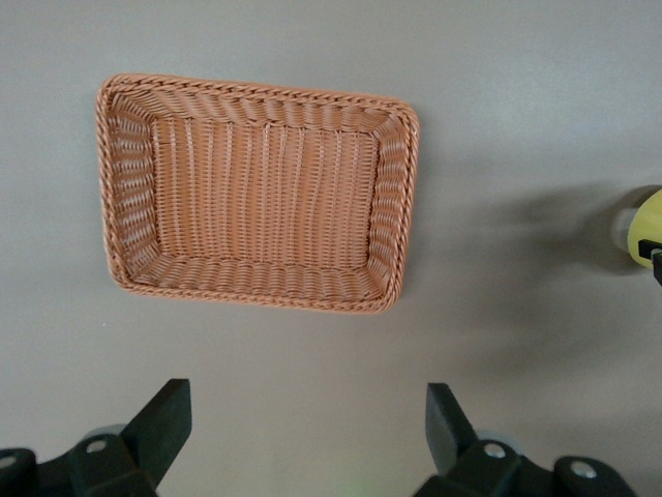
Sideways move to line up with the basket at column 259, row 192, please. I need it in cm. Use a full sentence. The TCP must translate sideways to align with the basket at column 259, row 192, by 8.4 centimetres to the left.
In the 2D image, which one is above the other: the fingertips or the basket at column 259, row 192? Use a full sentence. In the 2D image, the basket at column 259, row 192 is above the fingertips.
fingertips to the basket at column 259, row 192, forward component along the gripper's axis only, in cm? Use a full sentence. The along-axis distance from the fingertips to the basket at column 259, row 192 works out to 34.7 centimetres.
